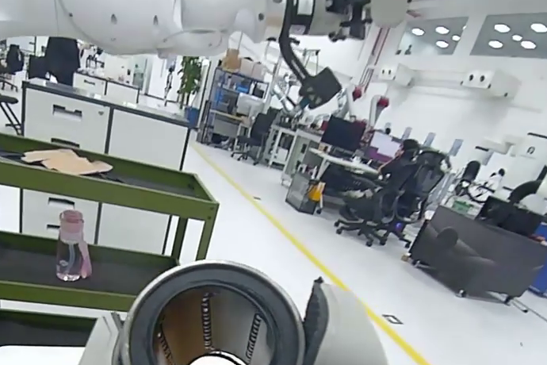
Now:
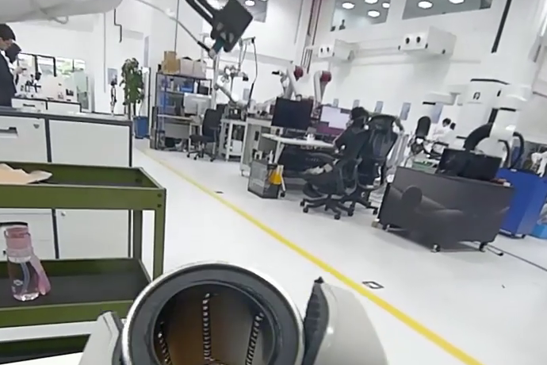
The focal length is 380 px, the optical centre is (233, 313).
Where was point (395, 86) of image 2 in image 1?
[450, 121]
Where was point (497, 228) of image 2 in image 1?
[527, 284]
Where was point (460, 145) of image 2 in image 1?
[505, 196]
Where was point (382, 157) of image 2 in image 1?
[424, 192]
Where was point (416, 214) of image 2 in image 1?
[448, 256]
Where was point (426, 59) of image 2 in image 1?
[486, 99]
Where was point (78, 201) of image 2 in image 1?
[136, 200]
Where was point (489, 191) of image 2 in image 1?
[526, 247]
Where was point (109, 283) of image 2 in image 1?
[146, 277]
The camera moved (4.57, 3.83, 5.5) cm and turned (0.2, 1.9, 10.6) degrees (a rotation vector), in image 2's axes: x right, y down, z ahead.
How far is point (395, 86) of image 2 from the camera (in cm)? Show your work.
Same point in image 1: (450, 121)
Lens distortion: too large to triangulate
Estimated depth ≈ 493.3 cm
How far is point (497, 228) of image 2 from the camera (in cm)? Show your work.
Same point in image 1: (527, 284)
Lens distortion: too large to triangulate
Estimated depth ≈ 318.9 cm
